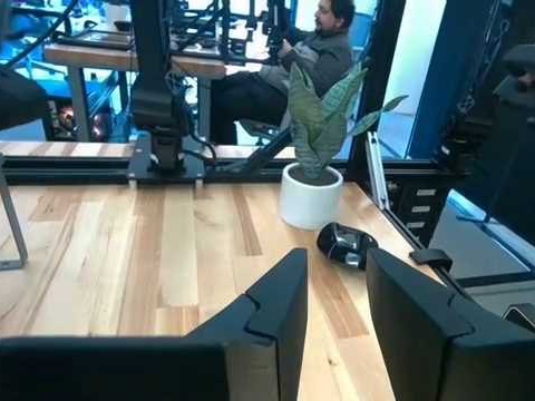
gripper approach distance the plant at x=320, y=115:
408 mm
